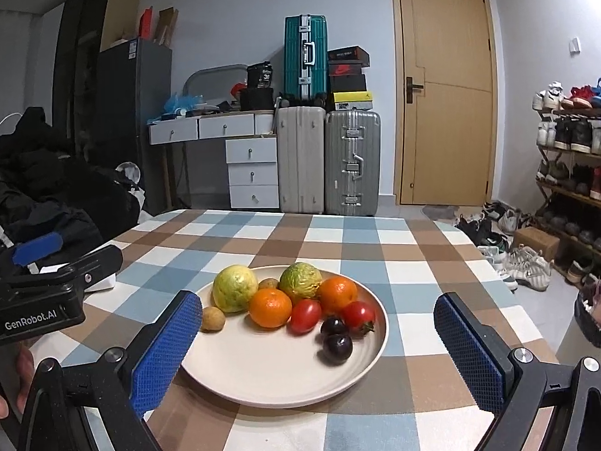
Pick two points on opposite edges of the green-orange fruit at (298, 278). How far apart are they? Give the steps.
Actual span: about 4.3 cm
Endpoints: (287, 267), (316, 297)
Span in the image = sqrt((316 - 287)^2 + (297 - 267)^2) = 42 px
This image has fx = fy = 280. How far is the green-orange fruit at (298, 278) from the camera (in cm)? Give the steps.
Distance = focal length * actual span / span in the image = 280 * 4.3 / 42 = 28.7 cm
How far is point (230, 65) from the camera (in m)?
2.049
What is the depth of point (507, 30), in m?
1.636
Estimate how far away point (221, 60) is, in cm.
204.2
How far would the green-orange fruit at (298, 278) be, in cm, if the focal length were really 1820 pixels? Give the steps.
Distance = focal length * actual span / span in the image = 1820 * 4.3 / 42 = 186.3 cm
